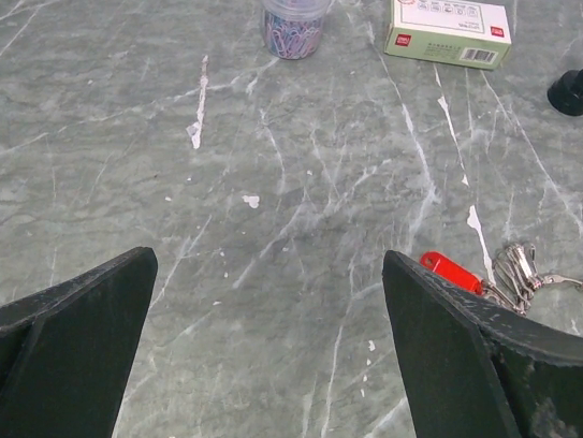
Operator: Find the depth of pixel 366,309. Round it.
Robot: approx. 12in
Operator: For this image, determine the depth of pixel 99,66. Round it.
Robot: approx. 14in
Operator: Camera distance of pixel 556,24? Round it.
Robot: approx. 18in
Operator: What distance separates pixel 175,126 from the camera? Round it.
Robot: approx. 14in
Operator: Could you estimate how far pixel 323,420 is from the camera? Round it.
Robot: approx. 10in
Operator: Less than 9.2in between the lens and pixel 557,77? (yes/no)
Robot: no
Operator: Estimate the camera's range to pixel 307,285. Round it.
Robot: approx. 12in
